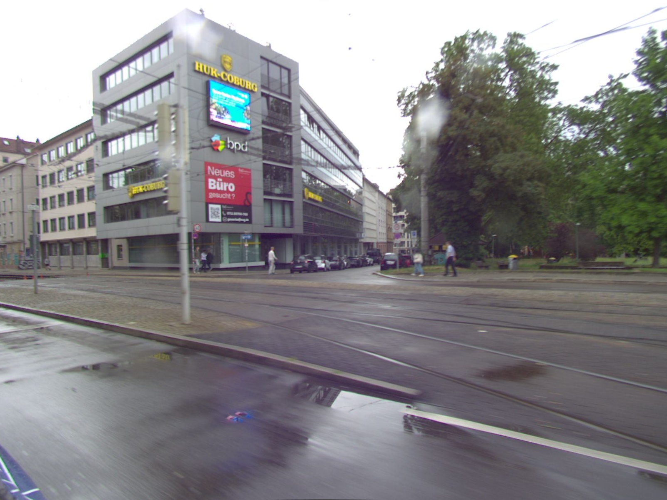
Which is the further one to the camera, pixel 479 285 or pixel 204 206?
pixel 204 206

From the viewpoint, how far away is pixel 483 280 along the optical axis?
2101 centimetres

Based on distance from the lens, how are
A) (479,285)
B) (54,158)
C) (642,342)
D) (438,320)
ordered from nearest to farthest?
(642,342)
(438,320)
(479,285)
(54,158)

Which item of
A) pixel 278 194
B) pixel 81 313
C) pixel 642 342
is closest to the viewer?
pixel 642 342

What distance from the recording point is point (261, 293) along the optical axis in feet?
58.5

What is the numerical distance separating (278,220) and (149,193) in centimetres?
1090

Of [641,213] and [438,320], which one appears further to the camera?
[641,213]

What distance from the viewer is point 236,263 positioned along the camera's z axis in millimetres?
34214

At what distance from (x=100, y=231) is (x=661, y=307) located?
42.3 meters

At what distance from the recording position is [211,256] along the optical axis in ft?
101

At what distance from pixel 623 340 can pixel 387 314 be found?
489 cm

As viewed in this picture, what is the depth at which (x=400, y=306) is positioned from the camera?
12161 mm

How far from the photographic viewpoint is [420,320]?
9.44 m

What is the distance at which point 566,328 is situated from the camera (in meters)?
8.03

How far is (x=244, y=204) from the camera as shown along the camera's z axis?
1347 inches

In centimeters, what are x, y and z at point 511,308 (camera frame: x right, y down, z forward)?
(502, 162, 1183)

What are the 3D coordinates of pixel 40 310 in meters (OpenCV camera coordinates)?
(-9.12, 1.82, 12.78)

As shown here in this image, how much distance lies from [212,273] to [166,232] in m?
4.82

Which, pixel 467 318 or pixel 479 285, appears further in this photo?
pixel 479 285

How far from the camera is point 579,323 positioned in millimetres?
8911

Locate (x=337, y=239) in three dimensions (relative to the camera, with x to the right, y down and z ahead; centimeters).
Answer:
(58, -135, 5532)

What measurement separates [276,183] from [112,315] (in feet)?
103

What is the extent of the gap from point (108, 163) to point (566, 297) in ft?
128
